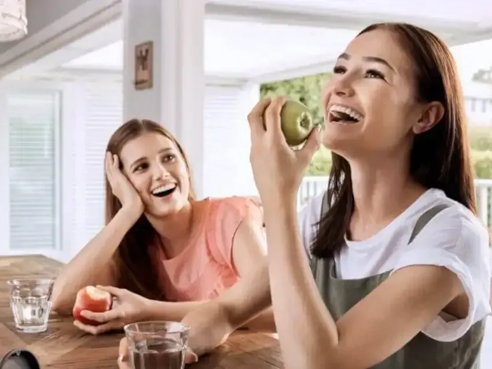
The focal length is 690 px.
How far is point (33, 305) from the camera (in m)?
1.389
